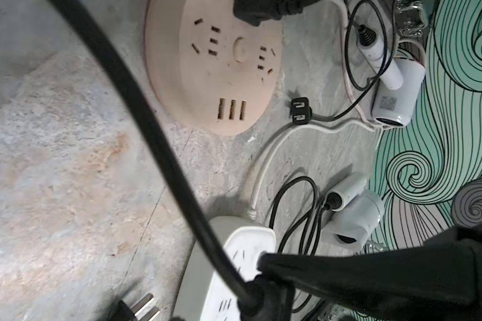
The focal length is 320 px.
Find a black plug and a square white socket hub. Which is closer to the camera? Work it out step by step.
Black plug: pixel (256, 5), depth ≈ 19.7 cm
Square white socket hub: pixel (205, 303), depth ≈ 24.1 cm
Depths: 19.7 < 24.1
Answer: black plug
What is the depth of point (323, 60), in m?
0.398
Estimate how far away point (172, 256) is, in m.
0.243
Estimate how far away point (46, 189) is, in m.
0.158
